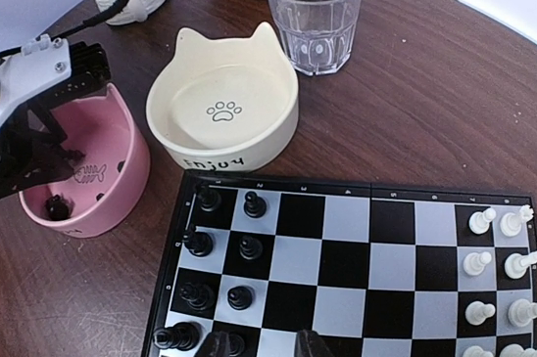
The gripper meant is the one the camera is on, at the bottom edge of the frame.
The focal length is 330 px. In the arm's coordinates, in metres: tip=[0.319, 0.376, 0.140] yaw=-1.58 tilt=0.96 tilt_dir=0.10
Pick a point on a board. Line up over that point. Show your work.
Board: at (360, 265)
Where the gripper would land: (289, 347)
Gap right in the picture: about 0.048 m
Gap up in the picture: about 0.049 m
Picture right, in the arm's axes = (cos(yaw), sin(yaw)) = (cos(-1.58), sin(-1.58)) = (-0.009, -1.000)
Picture up, in the arm's axes = (-sin(yaw), cos(yaw)) = (1.000, -0.009)
Move = gap right * picture right + gap up * picture up = 0.048 * (-0.009, -1.000) + 0.049 * (1.000, -0.009) = (0.049, -0.048) m
Goal = tip + move = (0.319, 0.376) + (0.049, -0.048) = (0.368, 0.328) m
Length of the move = sqrt(0.049^2 + (-0.048)^2) = 0.069 m
Lined up before moving (within 0.02 m)? 0.069 >= 0.02, so no
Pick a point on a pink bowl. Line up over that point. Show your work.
Pink bowl: at (98, 123)
Where the gripper would land: (289, 347)
Gap right in the picture: about -0.177 m
Gap up in the picture: about 0.194 m
Picture right, in the arm's axes = (cos(yaw), sin(yaw)) = (cos(-1.58), sin(-1.58)) = (-0.009, -1.000)
Picture up, in the arm's axes = (-sin(yaw), cos(yaw)) = (1.000, -0.009)
Move = gap right * picture right + gap up * picture up = -0.177 * (-0.009, -1.000) + 0.194 * (1.000, -0.009) = (0.196, 0.175) m
Goal = tip + move = (0.319, 0.376) + (0.196, 0.175) = (0.515, 0.551) m
Length of the move = sqrt(0.196^2 + 0.175^2) = 0.263 m
Lined up before moving (within 0.02 m)? 0.263 >= 0.02, so no
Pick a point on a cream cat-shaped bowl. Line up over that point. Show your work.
Cream cat-shaped bowl: at (222, 108)
Where the gripper would land: (289, 347)
Gap right in the picture: about -0.049 m
Gap up in the picture: about 0.196 m
Picture right, in the arm's axes = (cos(yaw), sin(yaw)) = (cos(-1.58), sin(-1.58)) = (-0.009, -1.000)
Picture up, in the arm's axes = (-sin(yaw), cos(yaw)) = (1.000, -0.009)
Move = gap right * picture right + gap up * picture up = -0.049 * (-0.009, -1.000) + 0.196 * (1.000, -0.009) = (0.196, 0.047) m
Goal = tip + move = (0.319, 0.376) + (0.196, 0.047) = (0.515, 0.423) m
Length of the move = sqrt(0.196^2 + 0.047^2) = 0.202 m
Lined up before moving (within 0.02 m)? 0.202 >= 0.02, so no
